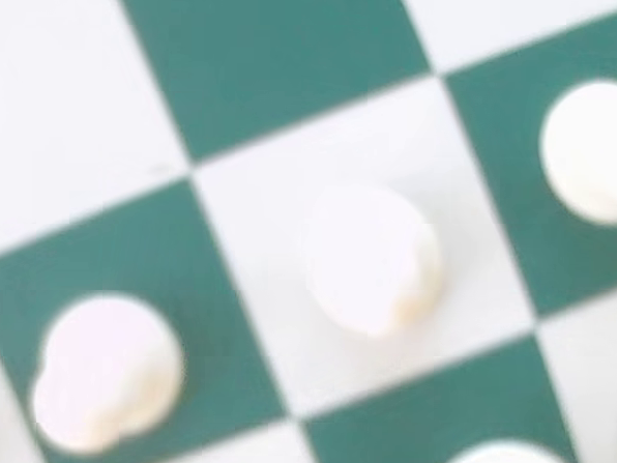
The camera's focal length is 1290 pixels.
distance camera point 531,432
=> 7.1 in
distance camera the pawn near 109,388
=> 6.5 in
distance camera point 280,338
=> 7.1 in
distance camera point 595,456
=> 7.1 in
